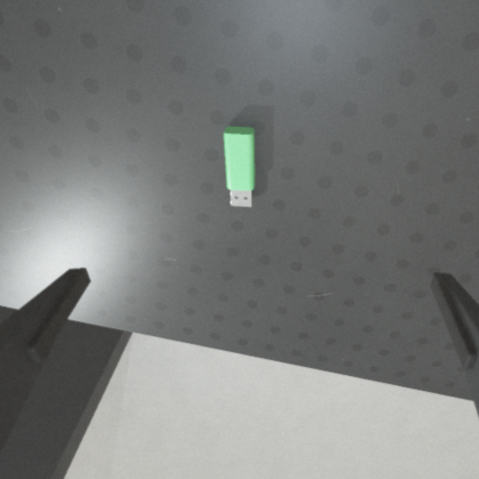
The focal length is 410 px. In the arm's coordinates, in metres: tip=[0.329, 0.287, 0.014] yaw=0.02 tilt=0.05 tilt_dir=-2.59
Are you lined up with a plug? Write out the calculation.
Plug: at (239, 164)
Spot straight below the gripper: (283, 137)
Gap right in the picture ≈ -0.022 m
Gap up in the picture ≈ -0.011 m
Picture right, in the arm's axes = (cos(yaw), sin(yaw)) = (cos(0.02), sin(0.02)) = (1.000, 0.020)
Picture up, in the arm's axes = (-sin(yaw), cos(yaw)) = (-0.020, 1.000)
Move = gap right × picture right + gap up × picture up = -0.022 × (1.000, 0.020) + (-0.011) × (-0.020, 1.000) = (-0.022, -0.011) m
Target = tip + move = (0.329, 0.287) + (-0.022, -0.011) = (0.307, 0.276) m
Distance to move = √((-0.022)² + (-0.011)²) = 0.025 m
Lined up (within 0.02 m)? 0.025 ≥ 0.02, so no
